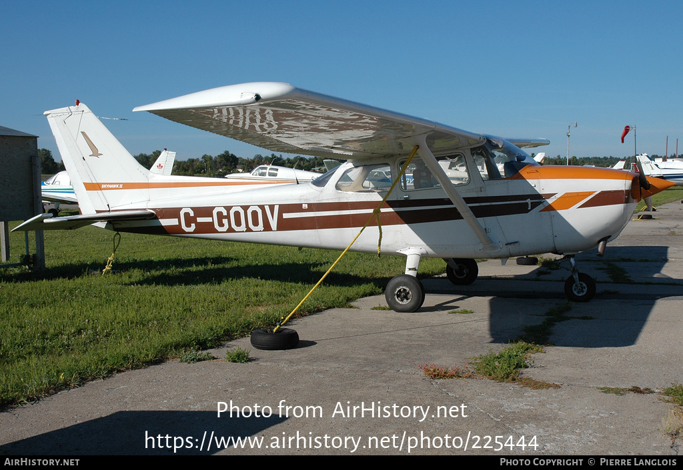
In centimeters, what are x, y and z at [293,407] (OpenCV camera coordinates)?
(-35, 123, 370)

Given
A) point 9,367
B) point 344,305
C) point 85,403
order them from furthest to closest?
point 344,305 > point 9,367 > point 85,403

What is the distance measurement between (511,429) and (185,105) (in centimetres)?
315

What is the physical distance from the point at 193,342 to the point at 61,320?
192 cm

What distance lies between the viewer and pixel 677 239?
14.1 metres

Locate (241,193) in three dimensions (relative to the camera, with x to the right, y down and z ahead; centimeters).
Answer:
(-159, -67, 828)

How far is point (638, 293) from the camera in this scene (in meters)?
7.54

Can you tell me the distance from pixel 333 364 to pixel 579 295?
412 centimetres

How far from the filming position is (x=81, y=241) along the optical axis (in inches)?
643

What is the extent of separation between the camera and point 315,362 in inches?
187

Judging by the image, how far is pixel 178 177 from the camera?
890 centimetres

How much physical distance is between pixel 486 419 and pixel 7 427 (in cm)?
317

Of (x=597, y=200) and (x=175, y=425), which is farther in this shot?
(x=597, y=200)

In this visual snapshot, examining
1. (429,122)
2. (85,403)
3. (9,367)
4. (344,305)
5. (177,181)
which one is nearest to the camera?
(85,403)

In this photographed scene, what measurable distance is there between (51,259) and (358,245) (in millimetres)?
7996

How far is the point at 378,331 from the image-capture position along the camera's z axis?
5910 millimetres

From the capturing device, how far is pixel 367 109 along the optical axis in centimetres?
482

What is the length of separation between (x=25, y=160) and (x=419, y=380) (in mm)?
9067

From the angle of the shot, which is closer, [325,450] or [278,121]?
[325,450]

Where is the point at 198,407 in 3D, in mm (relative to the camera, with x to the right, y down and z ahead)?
(-1029, 1242, 3727)

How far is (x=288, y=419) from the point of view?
3.49 meters

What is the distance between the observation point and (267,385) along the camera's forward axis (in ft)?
13.7

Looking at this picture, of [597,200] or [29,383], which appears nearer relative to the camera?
[29,383]
